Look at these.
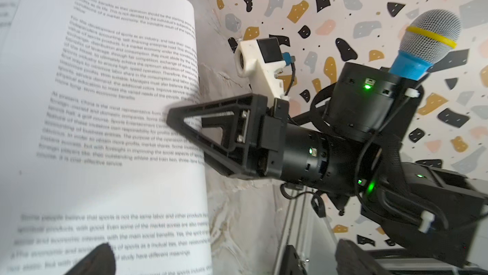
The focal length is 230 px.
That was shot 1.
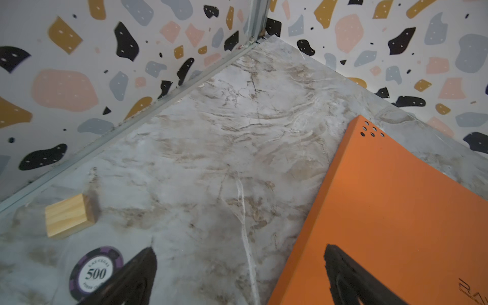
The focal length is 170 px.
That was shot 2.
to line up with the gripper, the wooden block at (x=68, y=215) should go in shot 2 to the right.
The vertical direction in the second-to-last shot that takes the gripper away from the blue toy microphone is down.
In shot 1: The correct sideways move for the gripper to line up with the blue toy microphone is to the right.
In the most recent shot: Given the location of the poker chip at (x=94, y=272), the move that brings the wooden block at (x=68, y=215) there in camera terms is 3.2 cm right, 4.6 cm down and 0.9 cm back.
